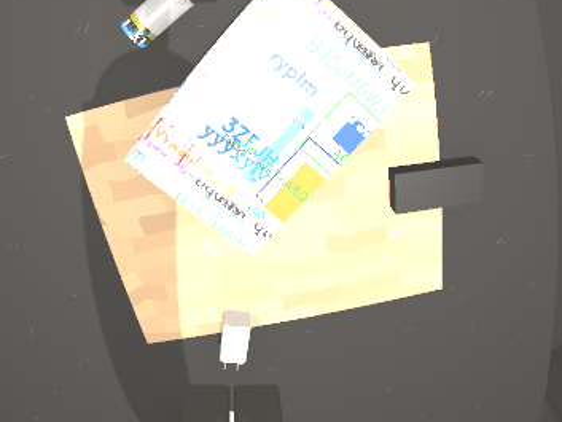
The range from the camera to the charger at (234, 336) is 0.421 m.
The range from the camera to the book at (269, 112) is 0.353 m.
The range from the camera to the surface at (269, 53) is 0.335 m.
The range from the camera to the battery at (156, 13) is 0.306 m.
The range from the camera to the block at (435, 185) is 0.384 m.
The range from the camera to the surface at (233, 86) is 0.342 m.
